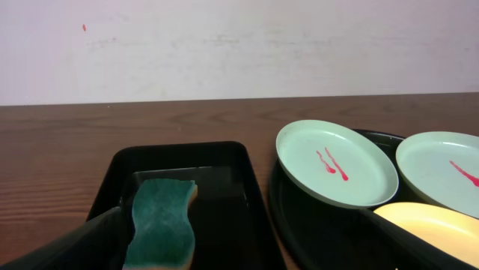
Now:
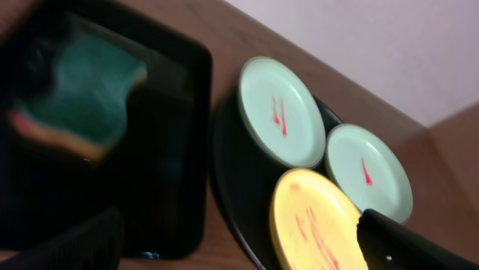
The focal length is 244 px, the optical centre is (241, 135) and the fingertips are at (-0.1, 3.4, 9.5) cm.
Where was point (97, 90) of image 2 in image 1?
[164, 219]
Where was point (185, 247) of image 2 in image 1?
out of view
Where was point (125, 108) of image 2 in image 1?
[190, 225]
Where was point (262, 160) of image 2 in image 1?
[336, 214]
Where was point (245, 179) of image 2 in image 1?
[328, 243]
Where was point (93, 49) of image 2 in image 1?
[152, 190]
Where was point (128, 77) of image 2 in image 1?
[185, 198]
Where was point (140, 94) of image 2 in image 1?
[197, 206]
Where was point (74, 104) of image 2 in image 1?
[152, 239]
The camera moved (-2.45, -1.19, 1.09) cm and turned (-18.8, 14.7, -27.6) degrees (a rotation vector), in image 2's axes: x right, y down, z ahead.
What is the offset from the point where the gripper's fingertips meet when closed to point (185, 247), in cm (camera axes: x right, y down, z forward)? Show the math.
Same point in image 1: out of view, so can't triangulate
Estimated depth ≈ 21.4 cm
Right of the camera = (x - centre x) · depth / focal length = (185 - 241) · 21.4 / 244 = -4.9 cm
Down from the camera = (y - centre y) · depth / focal length = (247 - 135) · 21.4 / 244 = 9.8 cm
Offset = (right, down, depth) - fingertips = (-4.9, 9.8, 21.4) - (-0.1, 3.4, 9.5) = (-4.8, 6.4, 11.9) cm
Between the fingers? no
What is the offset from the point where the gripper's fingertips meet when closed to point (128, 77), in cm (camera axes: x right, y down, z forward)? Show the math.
Same point in image 1: (185, 198)
Lens distortion: small
With the camera's turn undone = (185, 198) rotated by (18.8, -14.7, 27.6) degrees = (110, 69)
Shift in x = 110 - 128 = -18 px
Pixels from centre = 110 - 241 = -131 px
Depth = (focal length · move right - pixels from centre · move ahead) / shift = (244 · (-2.45) - (-131) · 1.09) / (-18) = (-597.8 - (-142.79)) / (-18) = -455.01 / (-18) = 25.3 cm
Right of the camera = (x - centre x) · depth / focal length = (128 - 241) · 25.3 / 244 = -11.7 cm
Down from the camera = (y - centre y) · depth / focal length = (77 - 135) · 25.3 / 244 = -6.0 cm
Offset = (right, down, depth) - fingertips = (-11.7, -6.0, 25.3) - (-0.1, 3.4, 9.5) = (-11.6, -9.4, 15.8) cm
Between the fingers? no
